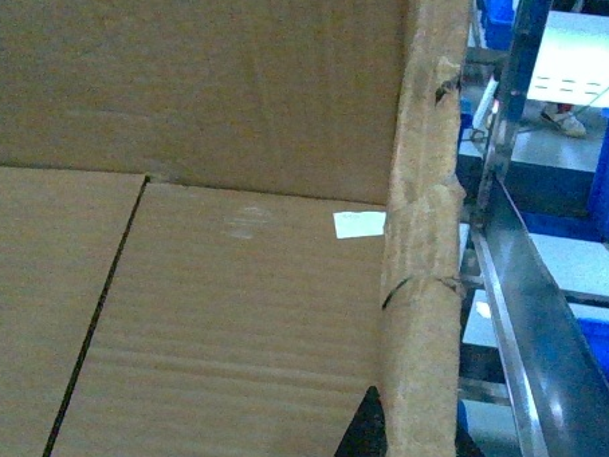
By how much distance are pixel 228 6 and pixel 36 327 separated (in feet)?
0.591

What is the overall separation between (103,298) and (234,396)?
8.9 centimetres

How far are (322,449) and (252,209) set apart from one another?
0.449 ft

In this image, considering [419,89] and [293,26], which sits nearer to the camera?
[419,89]

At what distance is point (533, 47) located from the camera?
2.316 ft

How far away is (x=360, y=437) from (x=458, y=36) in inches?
2.87

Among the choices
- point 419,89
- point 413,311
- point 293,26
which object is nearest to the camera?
point 413,311

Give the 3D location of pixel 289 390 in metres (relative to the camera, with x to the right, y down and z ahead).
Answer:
(-0.007, 0.076, 0.247)

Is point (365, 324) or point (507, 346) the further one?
point (507, 346)

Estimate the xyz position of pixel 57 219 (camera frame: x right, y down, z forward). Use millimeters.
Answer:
(-136, -4, 309)

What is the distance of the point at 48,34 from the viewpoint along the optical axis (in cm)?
23.6

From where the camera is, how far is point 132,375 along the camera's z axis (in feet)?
0.839

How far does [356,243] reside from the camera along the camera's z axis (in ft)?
0.938

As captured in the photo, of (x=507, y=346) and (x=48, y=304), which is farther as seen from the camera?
(x=507, y=346)

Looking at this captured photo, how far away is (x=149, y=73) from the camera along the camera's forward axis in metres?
0.246

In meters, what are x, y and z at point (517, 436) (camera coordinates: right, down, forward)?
(0.169, 0.166, 0.401)

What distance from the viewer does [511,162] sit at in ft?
2.662

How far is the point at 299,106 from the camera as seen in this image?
0.247m

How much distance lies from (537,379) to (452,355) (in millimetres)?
397

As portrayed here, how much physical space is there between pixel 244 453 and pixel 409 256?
180 mm

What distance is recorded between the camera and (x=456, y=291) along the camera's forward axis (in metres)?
0.078

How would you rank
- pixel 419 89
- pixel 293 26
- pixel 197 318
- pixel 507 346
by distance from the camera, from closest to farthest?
pixel 419 89 → pixel 293 26 → pixel 197 318 → pixel 507 346

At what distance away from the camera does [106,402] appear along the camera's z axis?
249mm
